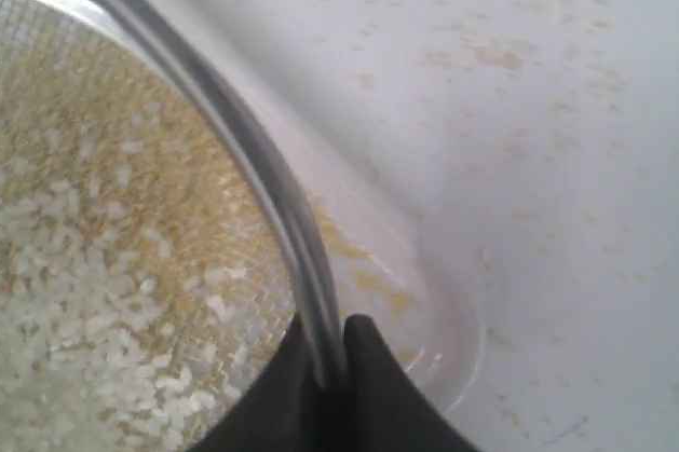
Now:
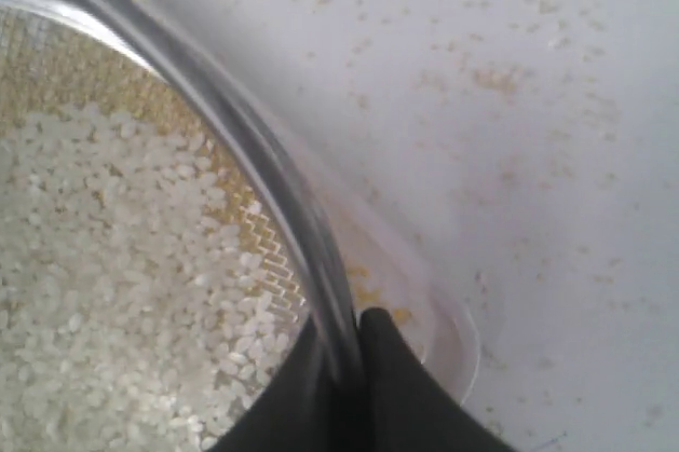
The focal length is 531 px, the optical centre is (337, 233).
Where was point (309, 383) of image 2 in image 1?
on the gripper
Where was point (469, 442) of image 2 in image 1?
on the gripper
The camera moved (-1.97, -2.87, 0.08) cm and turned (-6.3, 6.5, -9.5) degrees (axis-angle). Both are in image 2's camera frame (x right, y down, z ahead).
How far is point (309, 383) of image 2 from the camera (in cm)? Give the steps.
Match in image 1: it moves with the camera, so can't triangulate
Depth by eye ≈ 8.9 cm
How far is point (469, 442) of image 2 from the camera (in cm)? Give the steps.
Match in image 1: it moves with the camera, so can't triangulate
Depth by eye ≈ 7.5 cm
